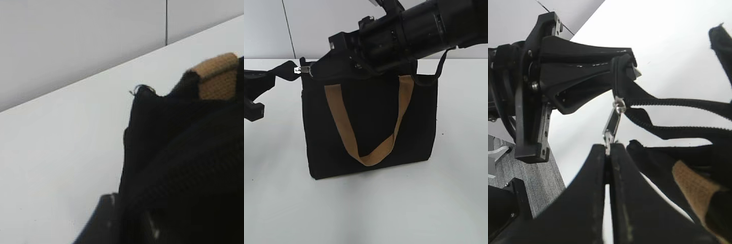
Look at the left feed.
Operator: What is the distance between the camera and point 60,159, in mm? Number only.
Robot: 480
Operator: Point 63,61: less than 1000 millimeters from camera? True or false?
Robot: True.
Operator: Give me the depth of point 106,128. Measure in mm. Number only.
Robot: 524
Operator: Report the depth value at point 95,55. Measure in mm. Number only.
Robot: 629
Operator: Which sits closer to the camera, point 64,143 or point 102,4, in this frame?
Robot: point 64,143
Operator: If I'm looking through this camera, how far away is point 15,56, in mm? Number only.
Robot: 551
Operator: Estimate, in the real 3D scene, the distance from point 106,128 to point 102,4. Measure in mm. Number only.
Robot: 208
